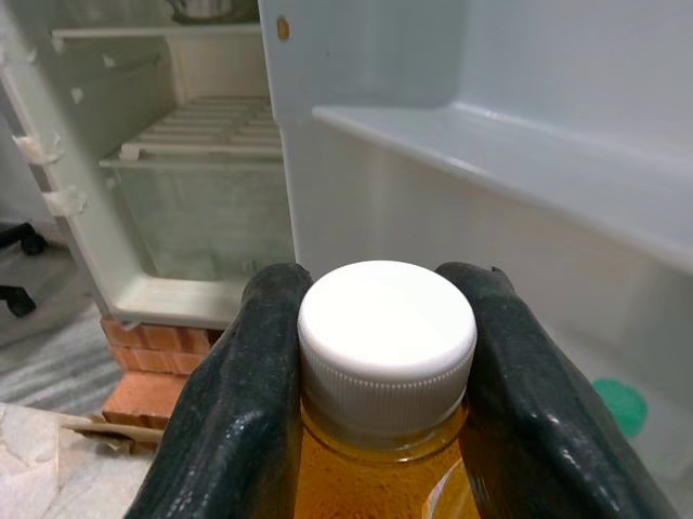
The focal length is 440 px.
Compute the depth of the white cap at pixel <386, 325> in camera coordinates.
Somewhere near 2.6 inches.
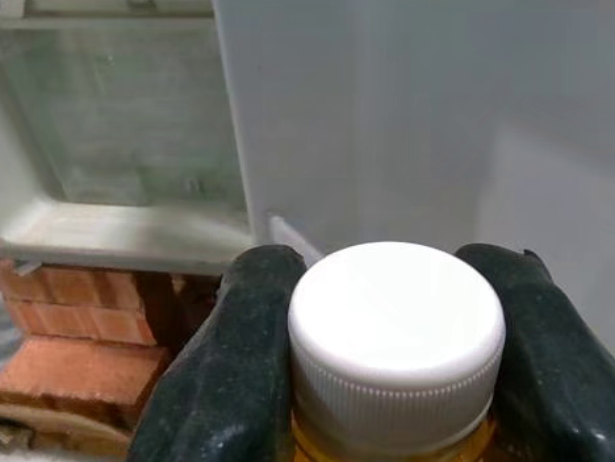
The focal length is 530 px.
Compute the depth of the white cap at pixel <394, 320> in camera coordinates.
Somewhere near 2.6 inches.
